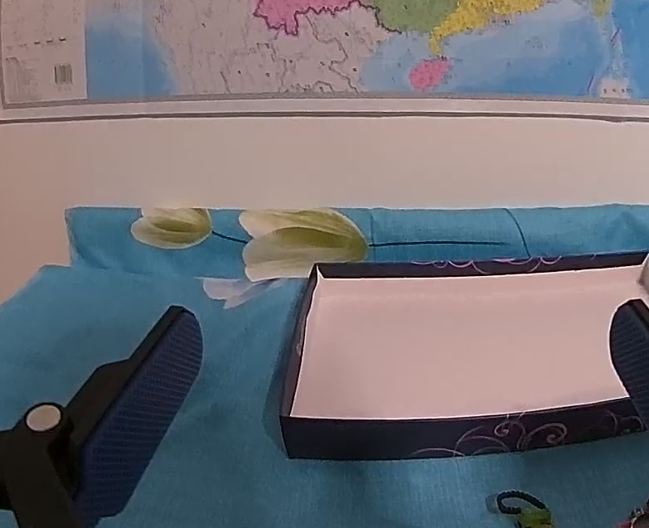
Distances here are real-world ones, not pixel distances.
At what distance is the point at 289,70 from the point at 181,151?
0.139 m

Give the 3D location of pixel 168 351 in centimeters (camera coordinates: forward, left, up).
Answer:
(10.1, 3.2, -1.9)

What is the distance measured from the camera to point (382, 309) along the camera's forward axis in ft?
1.315

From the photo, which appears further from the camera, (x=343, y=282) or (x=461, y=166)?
(x=461, y=166)

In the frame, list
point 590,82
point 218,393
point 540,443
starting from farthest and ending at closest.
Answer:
point 590,82 → point 218,393 → point 540,443

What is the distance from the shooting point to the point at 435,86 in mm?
441

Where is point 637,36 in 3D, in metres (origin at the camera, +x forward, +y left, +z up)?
(0.392, -0.304, 0.214)

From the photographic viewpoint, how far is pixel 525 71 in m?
0.424

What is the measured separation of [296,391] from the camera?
1.033ft

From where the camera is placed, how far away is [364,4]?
1.367 feet

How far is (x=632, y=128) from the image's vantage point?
0.432m

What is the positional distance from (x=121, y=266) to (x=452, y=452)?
0.396 m

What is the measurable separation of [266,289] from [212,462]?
0.196 meters

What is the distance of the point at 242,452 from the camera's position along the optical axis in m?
0.269

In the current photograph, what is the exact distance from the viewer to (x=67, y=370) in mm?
327

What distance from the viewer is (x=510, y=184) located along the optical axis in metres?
0.470

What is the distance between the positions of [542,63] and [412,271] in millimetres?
232

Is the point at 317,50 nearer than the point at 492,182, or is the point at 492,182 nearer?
the point at 317,50

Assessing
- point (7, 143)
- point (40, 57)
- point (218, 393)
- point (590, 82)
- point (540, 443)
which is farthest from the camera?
point (7, 143)

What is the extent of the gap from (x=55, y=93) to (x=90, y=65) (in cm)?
5.9

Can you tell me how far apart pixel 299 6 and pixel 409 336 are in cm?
30.5

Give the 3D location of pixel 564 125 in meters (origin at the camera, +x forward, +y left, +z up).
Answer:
(0.440, -0.231, 0.129)

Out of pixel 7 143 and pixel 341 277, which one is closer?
pixel 341 277
